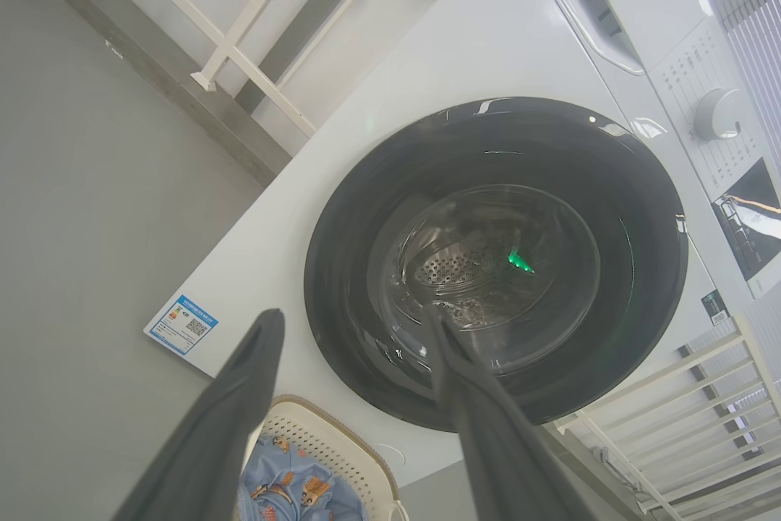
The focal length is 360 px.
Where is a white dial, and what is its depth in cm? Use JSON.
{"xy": [721, 107], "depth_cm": 34.2}
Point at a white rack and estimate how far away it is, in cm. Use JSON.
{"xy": [656, 424], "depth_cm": 144.1}
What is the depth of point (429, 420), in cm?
53.0
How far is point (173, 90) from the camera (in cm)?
101.1
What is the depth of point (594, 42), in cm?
33.4
